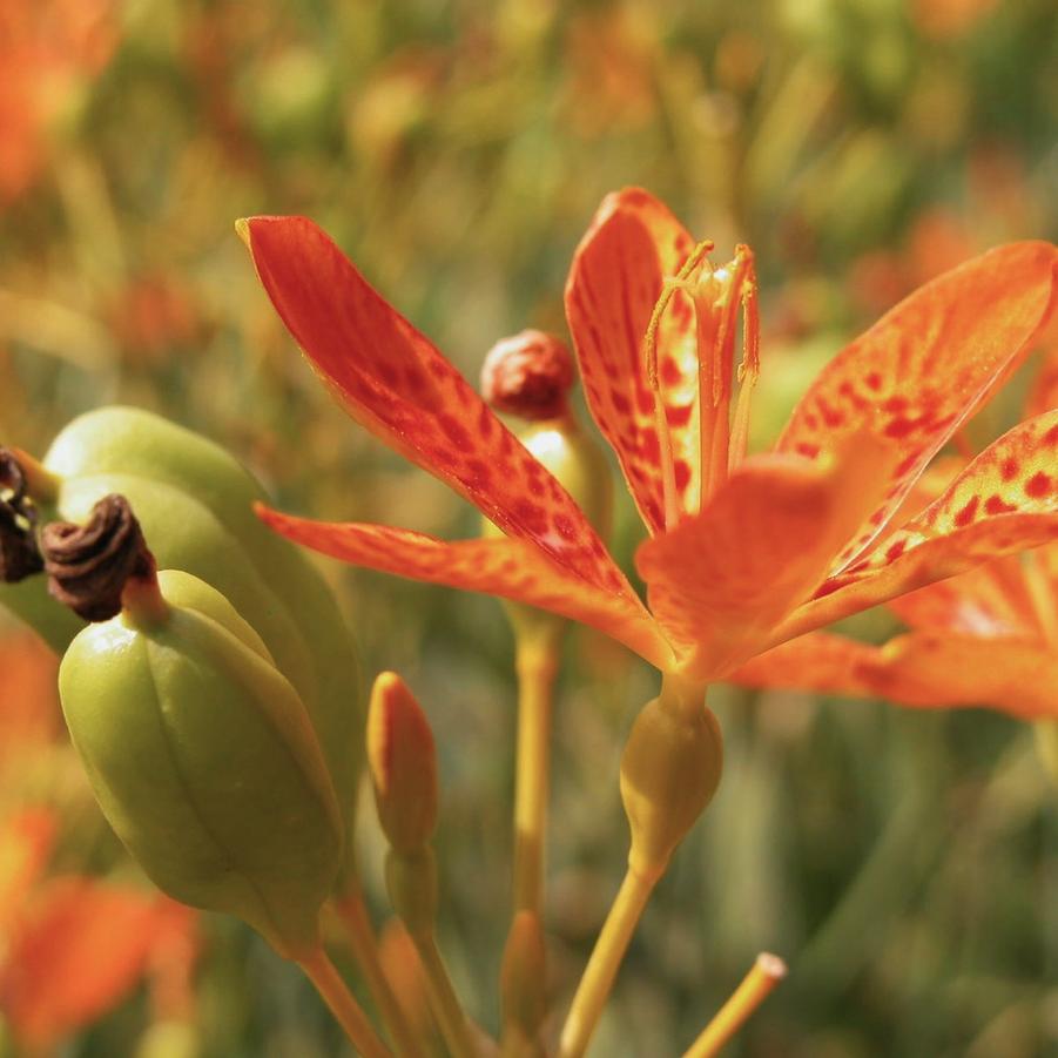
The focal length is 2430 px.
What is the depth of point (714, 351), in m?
0.17
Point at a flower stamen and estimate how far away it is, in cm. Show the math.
Position in the image: (655, 381)
Opposite edges: (665, 526), (700, 242)
Size in the image = √((700 − 665)² + (526 − 242)²) = 286 px
Physical size ≈ 2.0 cm
Distance = focal length × physical size / size in the image = 2430 × 2.0 / 286 = 17.0 cm
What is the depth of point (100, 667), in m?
0.14
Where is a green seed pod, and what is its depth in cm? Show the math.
Position in the image: (207, 759)
Opposite edges: (126, 590), (312, 949)
Size in the image = √((312 − 126)² + (949 − 590)²) = 404 px
Physical size ≈ 2.4 cm
Distance = focal length × physical size / size in the image = 2430 × 2.4 / 404 = 14.4 cm
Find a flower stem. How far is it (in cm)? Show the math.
Position in the image: (533, 767)
Opposite edges: (526, 910), (538, 635)
Size in the image = √((538 − 526)² + (910 − 635)²) = 275 px
Physical size ≈ 1.9 cm
Distance = focal length × physical size / size in the image = 2430 × 1.9 / 275 = 16.8 cm
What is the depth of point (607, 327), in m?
0.18
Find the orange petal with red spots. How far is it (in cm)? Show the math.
Position in the image: (486, 575)
Opposite edges: (257, 509), (662, 635)
Size in the image = √((662 − 257)² + (635 − 509)²) = 424 px
Physical size ≈ 2.5 cm
Distance = focal length × physical size / size in the image = 2430 × 2.5 / 424 = 14.3 cm
